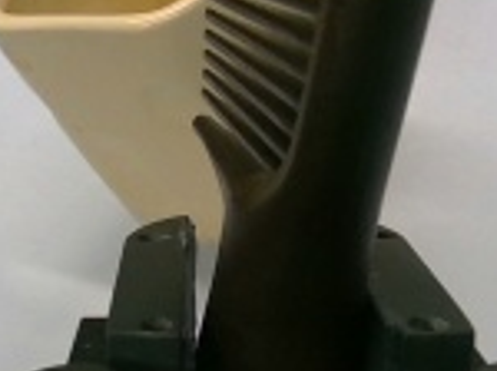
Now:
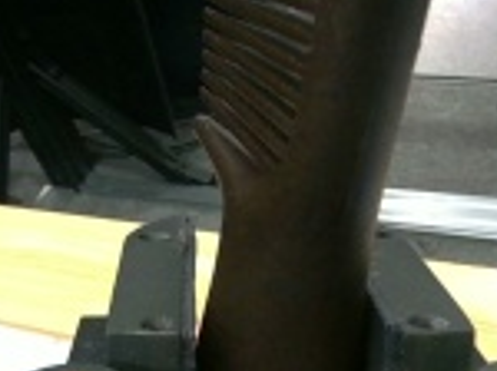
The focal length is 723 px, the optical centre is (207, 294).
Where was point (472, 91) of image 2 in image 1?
out of view
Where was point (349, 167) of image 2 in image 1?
on the gripper
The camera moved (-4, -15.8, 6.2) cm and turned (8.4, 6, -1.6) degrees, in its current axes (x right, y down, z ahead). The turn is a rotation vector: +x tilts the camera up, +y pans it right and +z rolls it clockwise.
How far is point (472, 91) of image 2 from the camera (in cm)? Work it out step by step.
In image 1: out of view, so can't triangulate
Depth ~ 141.8 cm
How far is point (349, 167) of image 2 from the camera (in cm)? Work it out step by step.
In image 1: it moves with the camera, so can't triangulate
Depth ~ 7.4 cm
